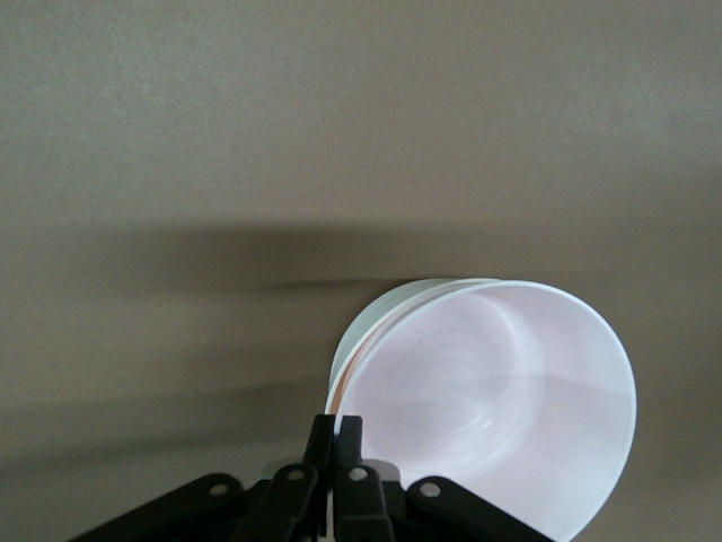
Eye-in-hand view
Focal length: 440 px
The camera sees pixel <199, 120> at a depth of 17.3 cm.
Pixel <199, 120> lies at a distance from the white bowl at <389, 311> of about 10.7 cm.
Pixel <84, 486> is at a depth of 19.7 cm.
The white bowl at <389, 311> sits 17.0 cm from the camera.
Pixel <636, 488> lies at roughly 28.7 cm from the camera.
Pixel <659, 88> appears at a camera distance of 22.0 cm.
